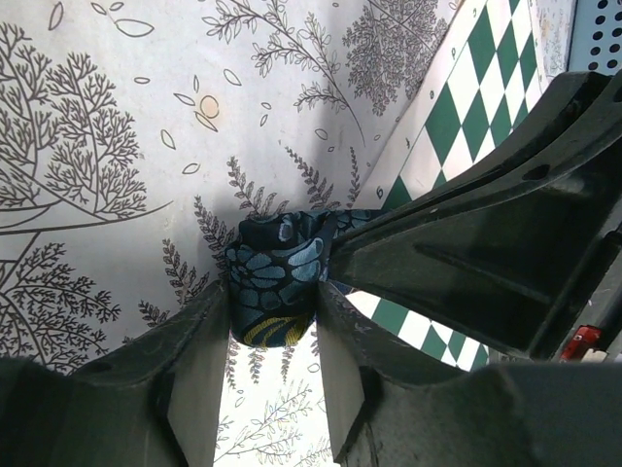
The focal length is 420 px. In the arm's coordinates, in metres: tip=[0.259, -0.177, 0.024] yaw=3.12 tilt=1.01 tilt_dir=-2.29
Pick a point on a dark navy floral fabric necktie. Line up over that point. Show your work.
Dark navy floral fabric necktie: at (277, 255)
Where the gripper would land: (271, 290)
Offset right in the image ~ -0.007 m
Offset up in the image ~ 0.016 m
Image right, in the arm's axes = (cos(yaw), sin(yaw)) = (cos(3.12), sin(3.12)) = (-1.000, 0.022)
Image up, in the arm's axes = (-sin(yaw), cos(yaw)) = (-0.022, -1.000)
Move = offset right * image right + offset up * image up = -0.007 * (-1.000, 0.022) + 0.016 * (-0.022, -1.000) = (0.007, -0.016) m
Goal = tip + move = (0.259, -0.177) + (0.007, -0.016) = (0.266, -0.193) m
Length of the move = sqrt(0.007**2 + (-0.016)**2) = 0.017 m
Lined up to begin with (within 0.02 m)? 0.017 < 0.02, so yes
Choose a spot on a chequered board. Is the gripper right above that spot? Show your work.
Chequered board: at (474, 101)
Where the gripper would land: (271, 290)
Offset right in the image ~ 0.205 m
Offset up in the image ~ 0.088 m
Image right, in the arm's axes = (cos(yaw), sin(yaw)) = (cos(3.12), sin(3.12)) = (-1.000, 0.022)
Image up, in the arm's axes = (-sin(yaw), cos(yaw)) = (-0.022, -1.000)
Move = offset right * image right + offset up * image up = 0.205 * (-1.000, 0.022) + 0.088 * (-0.022, -1.000) = (-0.207, -0.083) m
Goal = tip + move = (0.259, -0.177) + (-0.207, -0.083) = (0.052, -0.260) m
Length of the move = sqrt((-0.207)**2 + (-0.083)**2) = 0.223 m
Lined up (within 0.02 m)? 0.223 >= 0.02, so no
